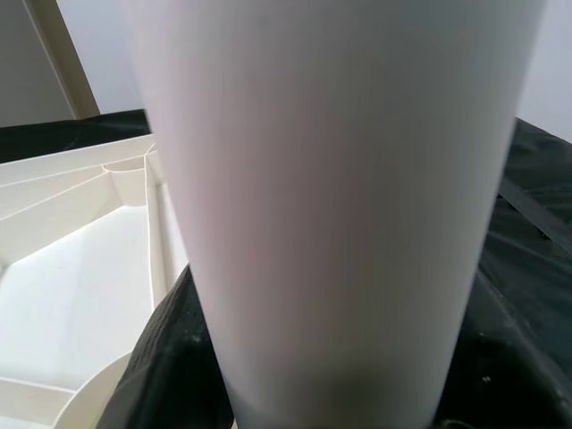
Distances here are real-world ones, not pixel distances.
**Question:** I'm wondering how far point [482, 47] is from point [111, 197].
**Answer:** 31.5 cm

**Question:** I'm wondering how far point [244, 259] is from point [360, 26].
**Answer:** 3.5 cm

**Question:** I'm wondering how far point [29, 390] is from point [203, 354].
**Answer:** 16.7 cm

**Question:** Give me the range from the camera to point [360, 26].
**Answer:** 4.1 cm

**Question:** between point [482, 47] and point [18, 258] which is further from camera
**Answer:** point [18, 258]

